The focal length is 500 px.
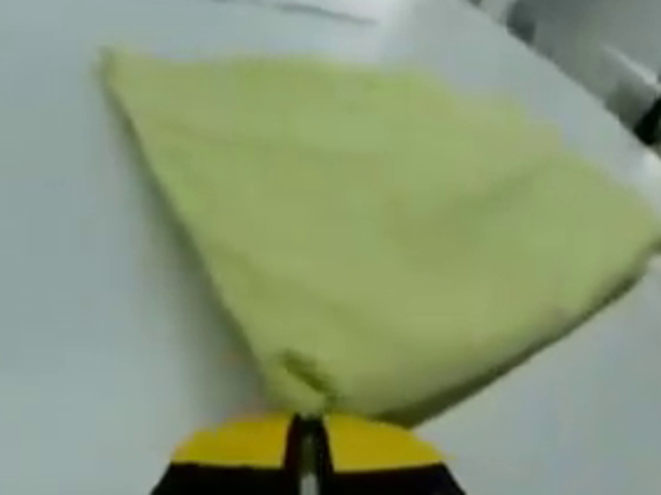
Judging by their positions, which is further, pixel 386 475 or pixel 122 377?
pixel 122 377

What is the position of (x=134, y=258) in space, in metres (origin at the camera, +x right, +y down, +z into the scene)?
(-0.065, 0.004, 0.155)

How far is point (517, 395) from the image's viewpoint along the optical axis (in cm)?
17.9

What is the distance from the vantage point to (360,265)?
17.3 centimetres

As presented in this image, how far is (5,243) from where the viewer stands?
135 millimetres

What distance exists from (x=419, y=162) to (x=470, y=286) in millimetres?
80

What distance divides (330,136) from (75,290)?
14.0 centimetres

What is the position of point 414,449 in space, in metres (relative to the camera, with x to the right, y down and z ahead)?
(0.017, 0.041, 0.094)

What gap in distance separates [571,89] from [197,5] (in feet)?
1.874

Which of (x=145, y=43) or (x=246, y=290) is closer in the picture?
(x=246, y=290)

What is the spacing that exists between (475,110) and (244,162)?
0.767 feet

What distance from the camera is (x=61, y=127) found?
182mm

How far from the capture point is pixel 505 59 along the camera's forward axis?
0.602m

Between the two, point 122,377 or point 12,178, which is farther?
point 12,178

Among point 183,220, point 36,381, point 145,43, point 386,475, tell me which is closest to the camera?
point 386,475

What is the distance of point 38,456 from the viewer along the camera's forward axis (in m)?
0.100

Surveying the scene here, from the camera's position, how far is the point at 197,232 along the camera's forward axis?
0.161 metres

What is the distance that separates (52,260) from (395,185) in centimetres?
14.6

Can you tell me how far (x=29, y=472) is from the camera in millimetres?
96

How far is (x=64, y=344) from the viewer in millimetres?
124

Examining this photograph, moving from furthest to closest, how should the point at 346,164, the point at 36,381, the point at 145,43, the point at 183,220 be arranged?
the point at 145,43, the point at 346,164, the point at 183,220, the point at 36,381

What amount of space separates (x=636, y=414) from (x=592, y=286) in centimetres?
7.6

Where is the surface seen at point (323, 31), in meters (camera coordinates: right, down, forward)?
(-0.004, -0.179, 0.385)
